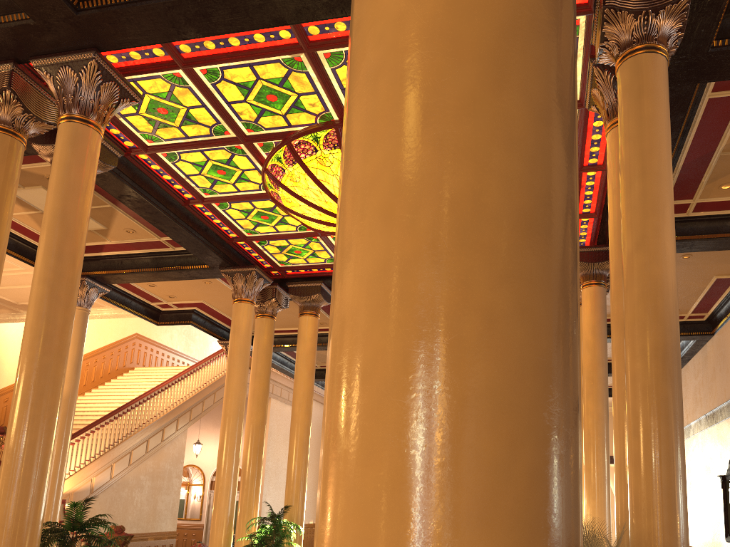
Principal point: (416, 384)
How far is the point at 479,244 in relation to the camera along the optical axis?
0.73 meters

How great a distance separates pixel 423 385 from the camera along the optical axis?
699mm

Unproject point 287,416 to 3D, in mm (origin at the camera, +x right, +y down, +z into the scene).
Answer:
(-4647, 1201, 22909)

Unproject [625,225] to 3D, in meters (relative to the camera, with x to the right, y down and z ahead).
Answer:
(1.45, -1.10, 4.29)

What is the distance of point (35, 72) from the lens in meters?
6.03

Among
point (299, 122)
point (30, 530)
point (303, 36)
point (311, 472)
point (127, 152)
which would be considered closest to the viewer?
point (30, 530)

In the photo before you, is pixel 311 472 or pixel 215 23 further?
pixel 311 472

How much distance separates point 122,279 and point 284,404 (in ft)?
39.4

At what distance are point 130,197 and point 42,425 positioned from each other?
161 inches

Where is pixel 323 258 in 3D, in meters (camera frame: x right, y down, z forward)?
(-1.55, -2.12, 10.43)

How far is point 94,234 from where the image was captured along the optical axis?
9.79m

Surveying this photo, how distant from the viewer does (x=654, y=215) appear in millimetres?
4161

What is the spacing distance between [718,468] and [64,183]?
12642 mm

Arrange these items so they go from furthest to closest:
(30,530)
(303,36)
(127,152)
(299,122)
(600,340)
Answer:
1. (600,340)
2. (127,152)
3. (299,122)
4. (303,36)
5. (30,530)

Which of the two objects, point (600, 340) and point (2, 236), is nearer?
point (2, 236)

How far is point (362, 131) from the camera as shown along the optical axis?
826 millimetres

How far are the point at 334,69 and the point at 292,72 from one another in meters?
0.41

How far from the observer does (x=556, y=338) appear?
751 mm

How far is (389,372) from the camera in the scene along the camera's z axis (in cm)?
72

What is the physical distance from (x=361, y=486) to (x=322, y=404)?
1027 inches

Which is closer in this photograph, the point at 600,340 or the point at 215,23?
the point at 215,23

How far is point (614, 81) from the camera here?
17.2 ft

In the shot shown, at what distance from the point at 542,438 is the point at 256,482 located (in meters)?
10.2
